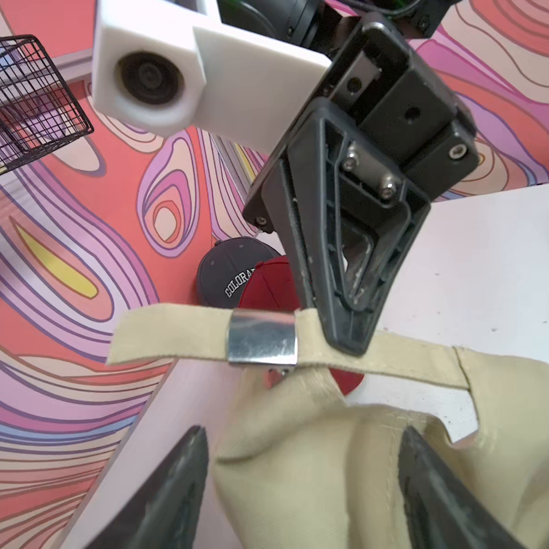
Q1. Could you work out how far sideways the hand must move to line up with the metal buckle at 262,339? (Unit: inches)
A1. Left: 0.4 inches

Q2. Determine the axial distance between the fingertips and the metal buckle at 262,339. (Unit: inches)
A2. 0.5 inches

